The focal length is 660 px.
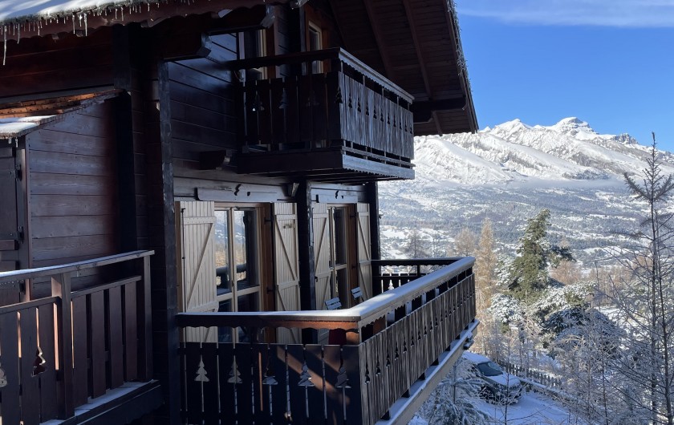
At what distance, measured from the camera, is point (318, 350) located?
5434 millimetres

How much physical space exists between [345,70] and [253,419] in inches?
253

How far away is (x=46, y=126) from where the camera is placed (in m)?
5.02

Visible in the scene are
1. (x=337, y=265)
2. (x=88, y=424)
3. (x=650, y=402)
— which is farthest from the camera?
(x=650, y=402)

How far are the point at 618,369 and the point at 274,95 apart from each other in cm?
1608

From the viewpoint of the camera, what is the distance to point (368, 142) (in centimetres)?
845

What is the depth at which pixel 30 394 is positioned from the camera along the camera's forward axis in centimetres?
432

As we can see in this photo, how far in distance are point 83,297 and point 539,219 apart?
4035 centimetres

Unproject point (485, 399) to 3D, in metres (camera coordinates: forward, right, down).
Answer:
(29.34, 6.59, 8.35)

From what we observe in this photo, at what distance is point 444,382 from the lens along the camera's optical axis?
68.2ft

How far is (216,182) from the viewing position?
292 inches

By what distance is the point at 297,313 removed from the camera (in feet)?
18.2

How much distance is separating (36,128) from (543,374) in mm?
33096

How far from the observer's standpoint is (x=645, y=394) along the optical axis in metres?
20.4

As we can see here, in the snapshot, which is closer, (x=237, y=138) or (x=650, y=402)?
(x=237, y=138)

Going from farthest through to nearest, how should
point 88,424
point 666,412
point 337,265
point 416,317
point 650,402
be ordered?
point 650,402 > point 666,412 > point 337,265 > point 416,317 > point 88,424

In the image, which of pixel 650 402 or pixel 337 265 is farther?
pixel 650 402

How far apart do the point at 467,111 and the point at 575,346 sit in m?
20.4

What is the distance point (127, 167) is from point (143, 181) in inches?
8.0

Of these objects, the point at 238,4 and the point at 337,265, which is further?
the point at 337,265

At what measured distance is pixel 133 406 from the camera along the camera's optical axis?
5.45 metres

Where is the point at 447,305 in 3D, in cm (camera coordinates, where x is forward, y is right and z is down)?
(915, 153, 130)

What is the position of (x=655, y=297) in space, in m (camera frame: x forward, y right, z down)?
(19.91, 9.61, 2.58)
